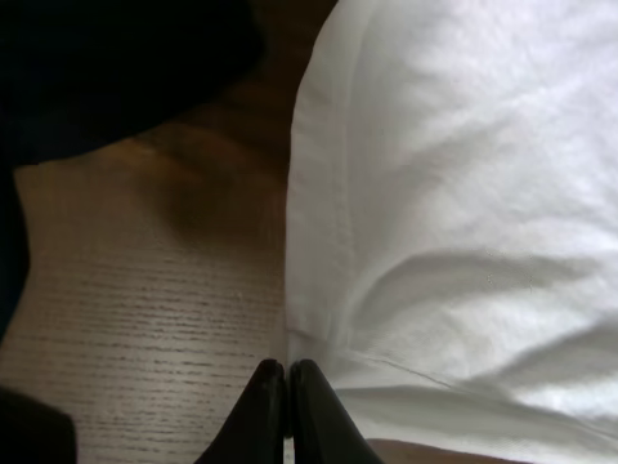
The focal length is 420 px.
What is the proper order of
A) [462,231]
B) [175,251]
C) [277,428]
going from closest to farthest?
[277,428]
[175,251]
[462,231]

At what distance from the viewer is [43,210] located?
16.0 centimetres

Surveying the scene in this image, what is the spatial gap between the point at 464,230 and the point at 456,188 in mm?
19

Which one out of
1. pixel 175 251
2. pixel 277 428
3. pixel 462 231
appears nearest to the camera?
pixel 277 428

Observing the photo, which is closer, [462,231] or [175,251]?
[175,251]

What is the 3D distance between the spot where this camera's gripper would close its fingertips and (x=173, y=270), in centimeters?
9.5

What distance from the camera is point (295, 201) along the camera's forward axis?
17.6cm

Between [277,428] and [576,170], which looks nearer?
[277,428]

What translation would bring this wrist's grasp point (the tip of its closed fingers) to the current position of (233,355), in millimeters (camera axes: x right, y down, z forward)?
(-28, 20, 88)

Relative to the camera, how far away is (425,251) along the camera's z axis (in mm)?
190

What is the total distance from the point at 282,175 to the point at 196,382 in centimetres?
9.7

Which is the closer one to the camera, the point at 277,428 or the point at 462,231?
the point at 277,428

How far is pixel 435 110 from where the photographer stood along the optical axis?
0.184m

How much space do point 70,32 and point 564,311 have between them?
0.243 meters

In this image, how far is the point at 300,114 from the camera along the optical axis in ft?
0.571

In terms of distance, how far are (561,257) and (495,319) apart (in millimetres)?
44

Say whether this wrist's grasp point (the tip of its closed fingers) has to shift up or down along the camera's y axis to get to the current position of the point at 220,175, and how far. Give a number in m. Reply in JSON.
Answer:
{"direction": "up", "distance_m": 0.057}

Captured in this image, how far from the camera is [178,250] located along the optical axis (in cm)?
17.2

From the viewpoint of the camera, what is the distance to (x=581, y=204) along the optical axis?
7.89 inches

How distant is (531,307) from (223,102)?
169 mm

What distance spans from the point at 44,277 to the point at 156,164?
0.212 ft

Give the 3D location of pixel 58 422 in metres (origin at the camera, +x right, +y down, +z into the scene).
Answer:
(-0.106, 0.081, 0.171)

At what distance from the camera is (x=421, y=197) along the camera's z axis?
0.617 feet

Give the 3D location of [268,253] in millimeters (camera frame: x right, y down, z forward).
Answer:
(-18, 9, 180)

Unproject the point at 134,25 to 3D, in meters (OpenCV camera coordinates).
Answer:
(-0.064, -0.075, 0.148)

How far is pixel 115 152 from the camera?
163 millimetres

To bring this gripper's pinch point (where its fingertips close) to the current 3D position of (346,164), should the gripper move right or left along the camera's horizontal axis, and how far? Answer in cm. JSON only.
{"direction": "right", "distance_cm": 2.2}
